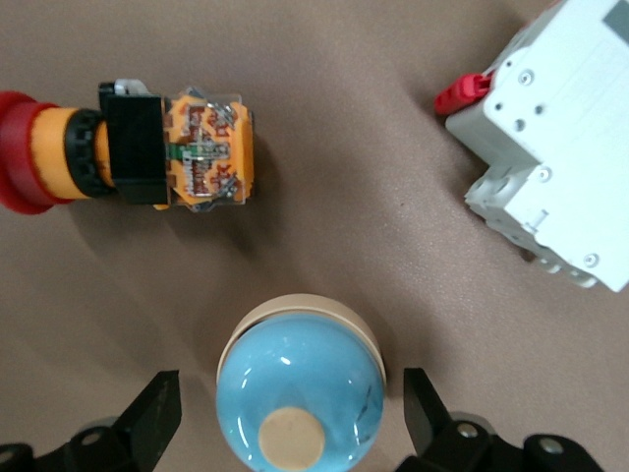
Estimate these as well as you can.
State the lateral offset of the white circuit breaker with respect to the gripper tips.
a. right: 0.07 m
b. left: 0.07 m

a.

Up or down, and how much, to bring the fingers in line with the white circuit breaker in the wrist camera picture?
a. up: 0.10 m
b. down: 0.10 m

a.

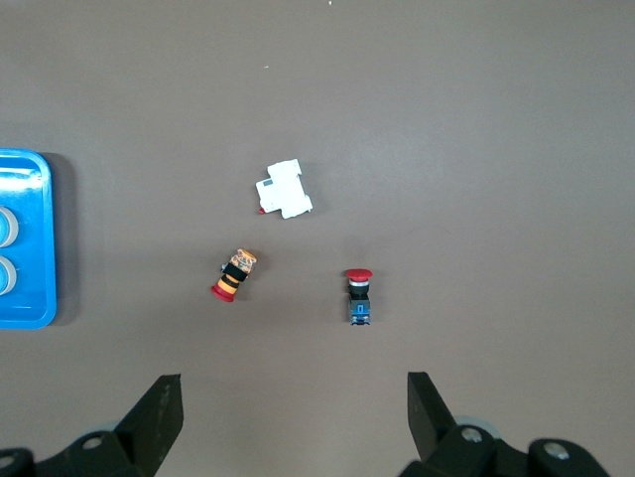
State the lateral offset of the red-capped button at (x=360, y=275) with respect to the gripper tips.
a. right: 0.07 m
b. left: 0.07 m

a.

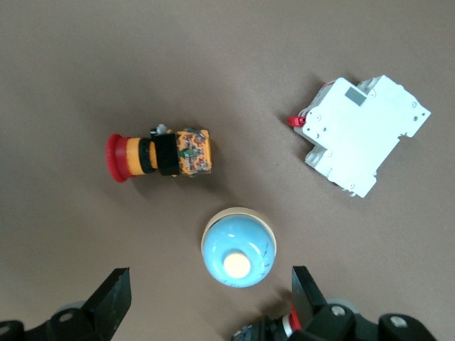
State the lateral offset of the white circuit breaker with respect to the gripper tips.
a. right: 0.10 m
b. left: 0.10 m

a.

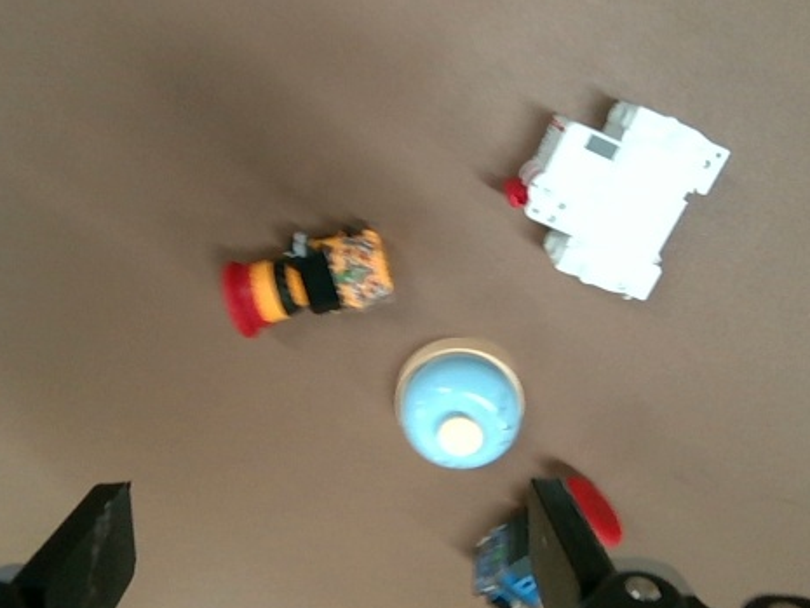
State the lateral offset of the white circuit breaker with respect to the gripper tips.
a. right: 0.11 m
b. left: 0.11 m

a.

